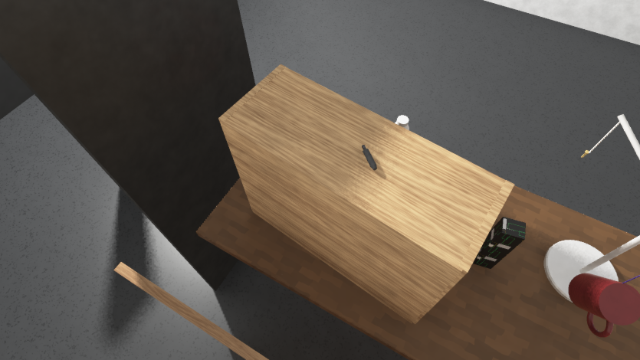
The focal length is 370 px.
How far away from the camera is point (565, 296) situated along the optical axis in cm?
83.8

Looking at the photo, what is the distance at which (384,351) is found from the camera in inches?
63.10

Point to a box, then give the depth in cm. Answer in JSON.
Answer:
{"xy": [500, 242], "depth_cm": 76.9}

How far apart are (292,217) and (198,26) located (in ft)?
1.788

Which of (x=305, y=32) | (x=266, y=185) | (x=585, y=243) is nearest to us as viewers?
(x=266, y=185)

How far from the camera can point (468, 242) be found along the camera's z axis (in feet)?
1.770

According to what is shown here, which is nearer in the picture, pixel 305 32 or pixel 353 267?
pixel 353 267

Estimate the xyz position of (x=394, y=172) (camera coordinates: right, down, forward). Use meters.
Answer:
(0.121, -0.012, 0.605)

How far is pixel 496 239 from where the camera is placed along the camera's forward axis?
765mm

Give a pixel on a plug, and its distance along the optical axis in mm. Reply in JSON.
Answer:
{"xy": [369, 158], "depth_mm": 609}

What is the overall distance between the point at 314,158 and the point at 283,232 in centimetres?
35.7

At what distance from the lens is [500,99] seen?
2362mm

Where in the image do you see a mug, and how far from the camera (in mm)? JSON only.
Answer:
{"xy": [605, 301], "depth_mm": 648}

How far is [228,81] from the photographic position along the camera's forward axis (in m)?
1.147

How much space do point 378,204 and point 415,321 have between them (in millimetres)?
370

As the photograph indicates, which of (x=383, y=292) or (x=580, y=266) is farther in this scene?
(x=580, y=266)

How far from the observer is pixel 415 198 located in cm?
57.9

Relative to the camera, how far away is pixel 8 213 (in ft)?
6.505

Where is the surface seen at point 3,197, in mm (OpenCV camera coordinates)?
(-1721, 94, 2036)

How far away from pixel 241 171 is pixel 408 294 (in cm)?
41.8
